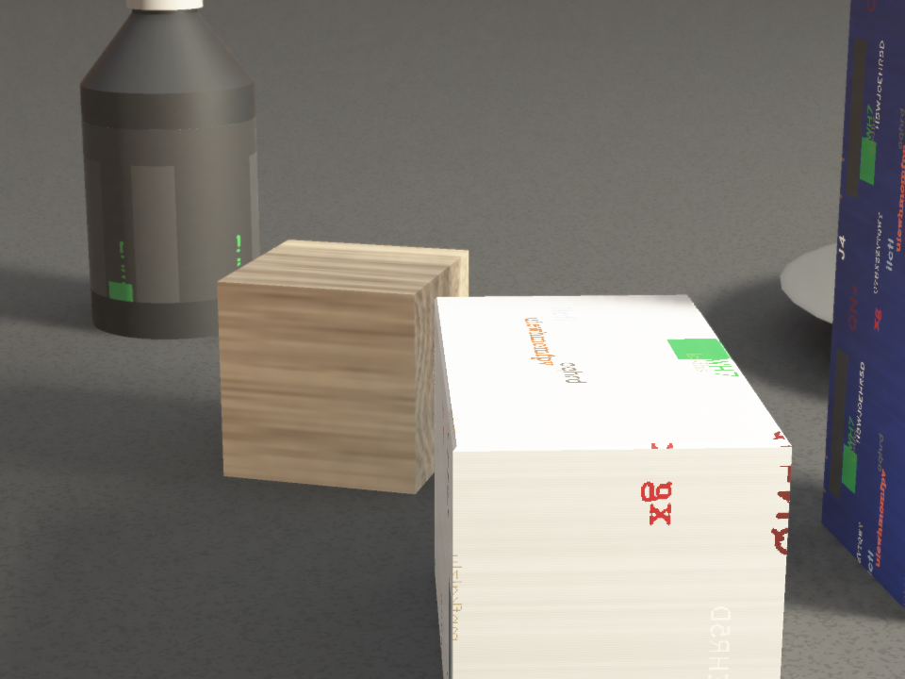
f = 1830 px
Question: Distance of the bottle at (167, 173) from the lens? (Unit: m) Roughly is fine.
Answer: 0.71 m

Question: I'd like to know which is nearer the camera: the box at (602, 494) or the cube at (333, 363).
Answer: The box

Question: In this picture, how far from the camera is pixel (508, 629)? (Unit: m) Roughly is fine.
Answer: 0.37 m

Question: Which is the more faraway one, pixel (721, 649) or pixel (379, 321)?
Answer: Pixel (379, 321)

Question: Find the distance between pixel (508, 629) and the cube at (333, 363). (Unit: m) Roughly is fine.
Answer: 0.20 m

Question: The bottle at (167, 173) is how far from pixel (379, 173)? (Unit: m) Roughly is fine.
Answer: 0.39 m

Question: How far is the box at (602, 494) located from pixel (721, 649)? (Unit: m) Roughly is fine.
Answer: 0.04 m

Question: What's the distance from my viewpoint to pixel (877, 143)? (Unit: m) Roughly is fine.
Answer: 0.48 m

